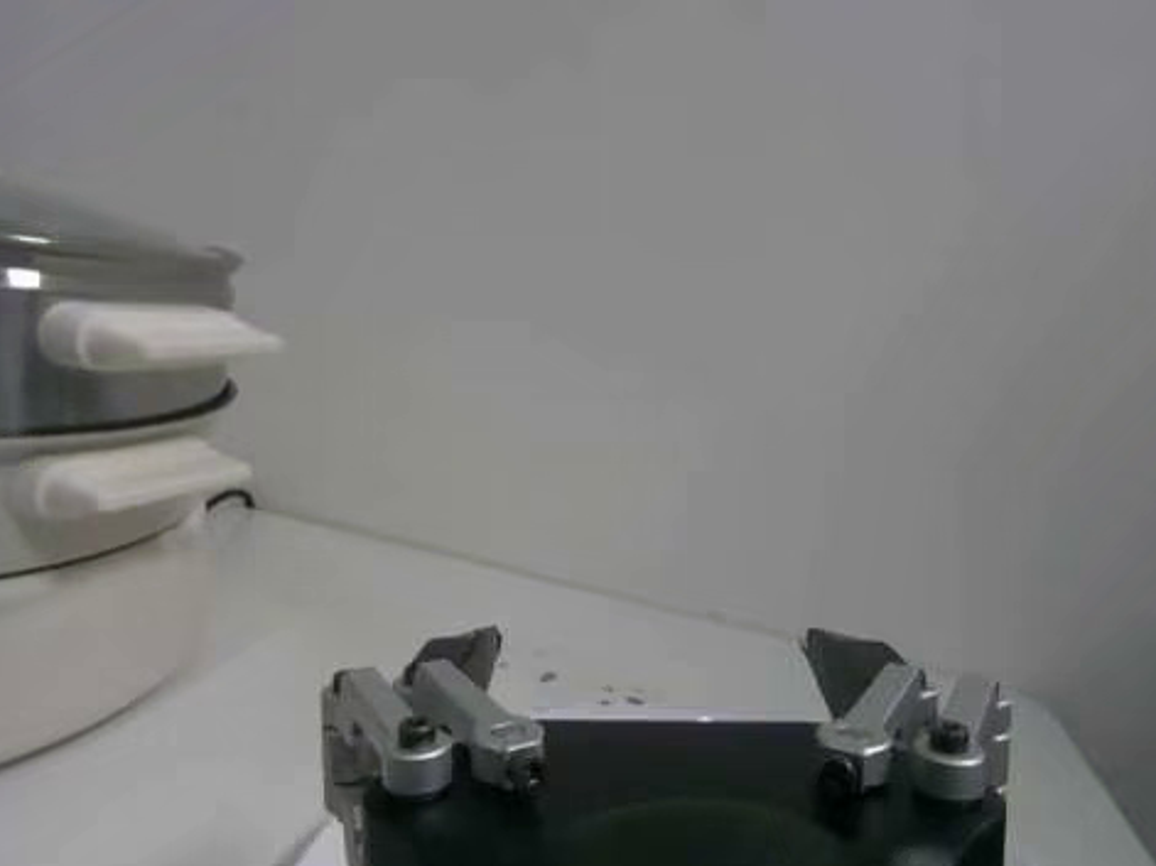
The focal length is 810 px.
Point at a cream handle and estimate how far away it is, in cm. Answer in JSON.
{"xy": [99, 337], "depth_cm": 28.8}
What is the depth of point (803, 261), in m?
0.569
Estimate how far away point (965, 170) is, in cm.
53.8
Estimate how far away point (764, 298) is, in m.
0.579
